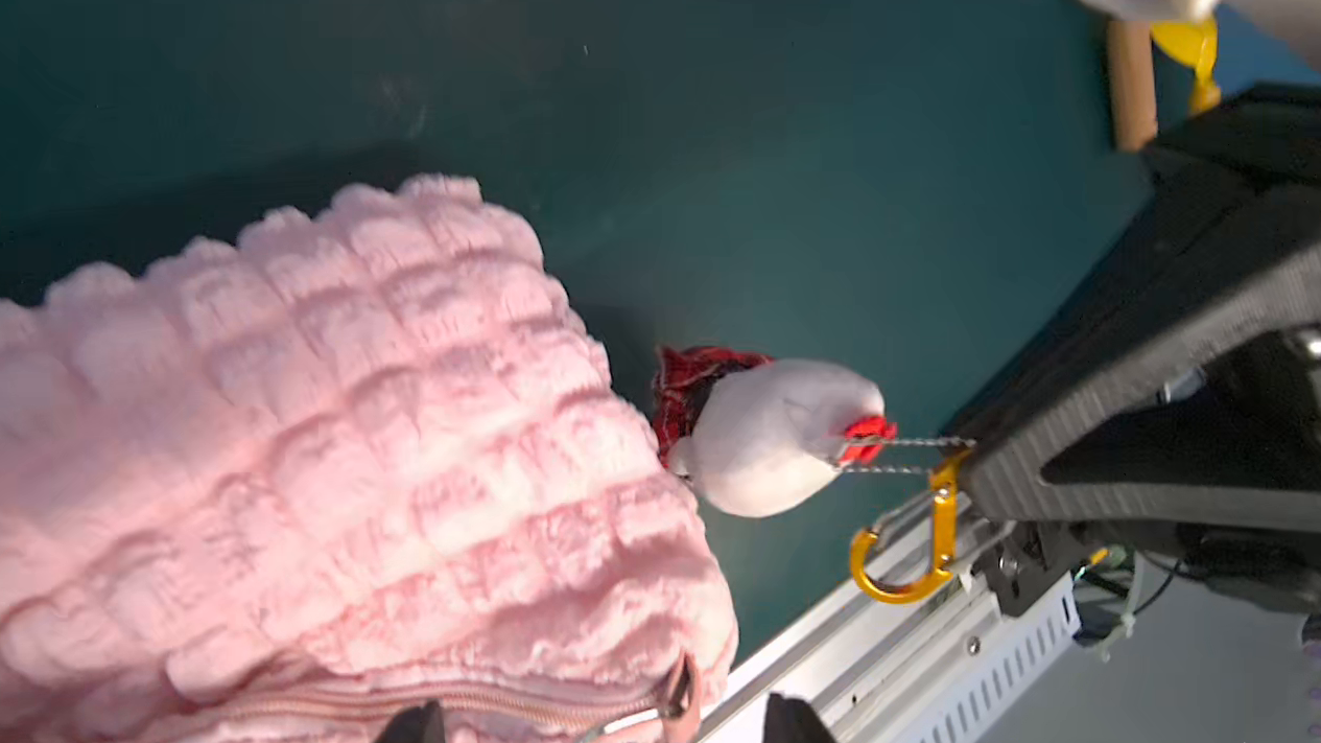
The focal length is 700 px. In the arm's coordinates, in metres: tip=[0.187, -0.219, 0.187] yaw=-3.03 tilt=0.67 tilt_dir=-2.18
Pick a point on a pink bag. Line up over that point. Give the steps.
Pink bag: at (45, 596)
Going straight down, the gripper lands at: (442, 525)
Offset right in the image ≈ -0.082 m
Offset up in the image ≈ -0.008 m
Image right, in the arm's axes = (cos(yaw), sin(yaw)) = (cos(-3.03), sin(-3.03)) = (-0.994, -0.111)
Image up, in the arm's axes = (-sin(yaw), cos(yaw)) = (0.111, -0.994)
Move = offset right · image right + offset up · image up = -0.082 · (-0.994, -0.111) + (-0.008) · (0.111, -0.994) = (0.081, 0.017) m
New position = tip + move = (0.187, -0.219) + (0.081, 0.017) = (0.268, -0.202) m
Length of the move = √(0.081² + 0.017²) = 0.083 m
Lined up already (within 0.02 m)? 0.083 ≥ 0.02, so no
